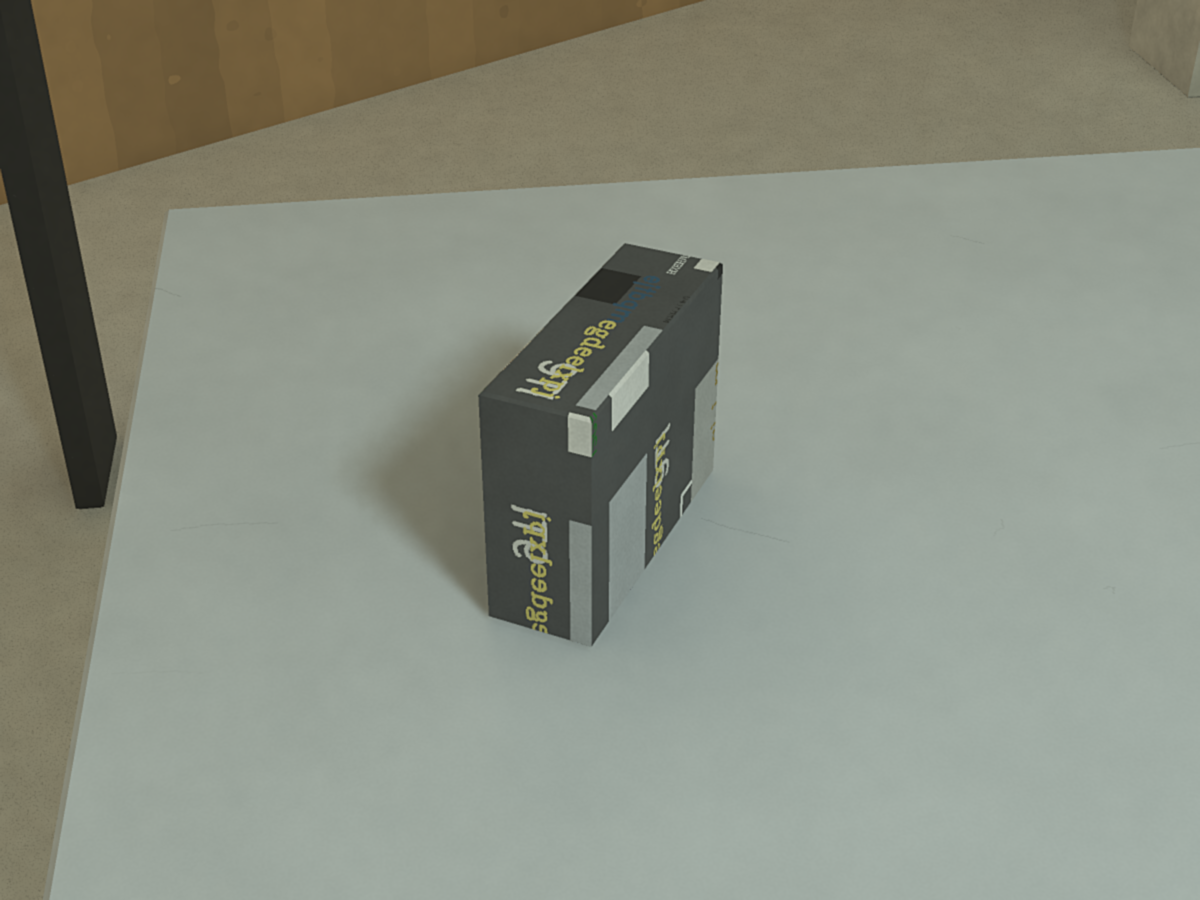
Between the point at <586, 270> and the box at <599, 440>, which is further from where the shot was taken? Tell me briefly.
The point at <586, 270>, by depth.

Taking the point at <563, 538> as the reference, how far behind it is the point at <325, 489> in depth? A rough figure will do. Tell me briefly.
7 cm farther.

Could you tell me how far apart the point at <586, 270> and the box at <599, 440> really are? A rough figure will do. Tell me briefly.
Approximately 21 cm.

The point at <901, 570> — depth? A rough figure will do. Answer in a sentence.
It's 43 cm away.

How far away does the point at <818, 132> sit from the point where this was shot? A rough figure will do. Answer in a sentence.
The camera is 265 cm from the point at <818, 132>.

